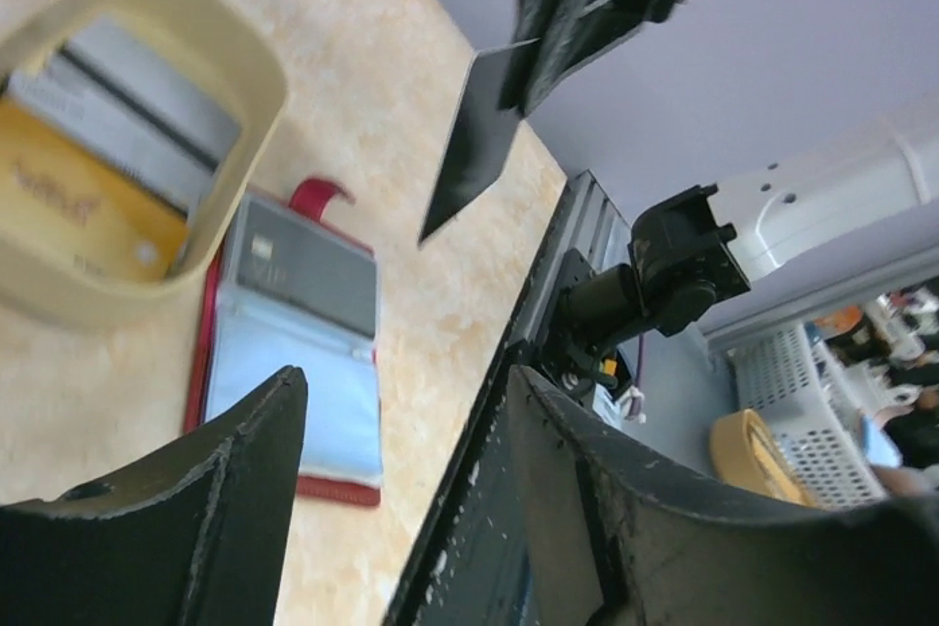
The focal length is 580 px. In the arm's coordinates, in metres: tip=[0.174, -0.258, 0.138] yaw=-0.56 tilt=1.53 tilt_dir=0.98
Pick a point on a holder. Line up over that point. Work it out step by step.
Holder: at (288, 345)
Going straight down, the gripper lands at: (196, 503)
Error right in the picture ≈ 0.025 m
Error up in the picture ≈ 0.079 m
Picture right, in the arm's axes = (cos(yaw), sin(yaw)) = (cos(-0.56), sin(-0.56)) = (0.847, -0.531)
Picture up, in the arm's axes = (-sin(yaw), cos(yaw)) = (0.531, 0.847)
Move = error right × picture right + error up × picture up = 0.025 × (0.847, -0.531) + 0.079 × (0.531, 0.847) = (0.063, 0.054) m
Target = tip + move = (0.174, -0.258) + (0.063, 0.054) = (0.237, -0.204) m
Length of the move = √(0.063² + 0.054²) = 0.083 m
Lined up before the move (within 0.02 m)? 0.083 ≥ 0.02, so no
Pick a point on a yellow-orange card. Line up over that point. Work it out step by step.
Yellow-orange card: at (47, 187)
Going straight down, the gripper lands at: (196, 503)
Error right in the picture ≈ -0.093 m
Error up in the picture ≈ 0.094 m
Picture right, in the arm's axes = (cos(yaw), sin(yaw)) = (cos(-0.56), sin(-0.56)) = (0.847, -0.531)
Picture up, in the arm's axes = (-sin(yaw), cos(yaw)) = (0.531, 0.847)
Move = error right × picture right + error up × picture up = -0.093 × (0.847, -0.531) + 0.094 × (0.531, 0.847) = (-0.029, 0.129) m
Target = tip + move = (0.174, -0.258) + (-0.029, 0.129) = (0.145, -0.129) m
Length of the move = √((-0.029)² + 0.129²) = 0.132 m
Lined up before the move (within 0.02 m)? 0.132 ≥ 0.02, so no
